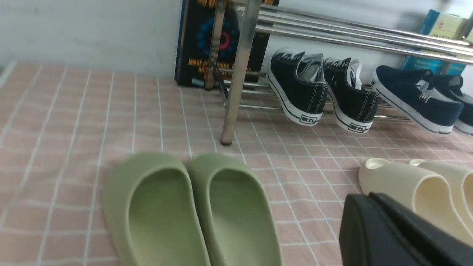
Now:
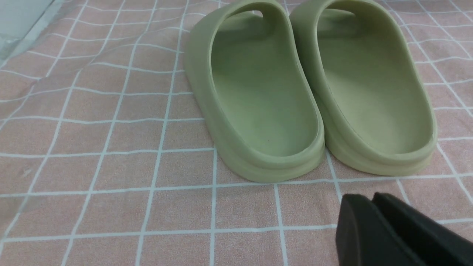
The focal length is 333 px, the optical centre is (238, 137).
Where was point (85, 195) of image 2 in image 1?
out of view
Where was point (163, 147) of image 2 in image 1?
out of view
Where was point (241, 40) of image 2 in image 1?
[152, 182]
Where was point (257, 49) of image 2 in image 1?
[164, 192]
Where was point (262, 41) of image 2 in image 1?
[169, 185]
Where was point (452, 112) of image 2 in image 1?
[298, 247]
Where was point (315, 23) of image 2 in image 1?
[207, 184]
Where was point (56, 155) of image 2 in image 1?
out of view
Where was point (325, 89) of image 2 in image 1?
[213, 238]
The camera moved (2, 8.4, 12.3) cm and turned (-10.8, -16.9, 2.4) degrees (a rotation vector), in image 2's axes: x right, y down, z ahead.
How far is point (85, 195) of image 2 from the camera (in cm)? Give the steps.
In image 1: out of view, so can't triangulate
Depth ≈ 26.1 cm
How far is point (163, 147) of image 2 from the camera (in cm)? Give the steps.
In image 1: out of view, so can't triangulate
Depth ≈ 29.5 cm
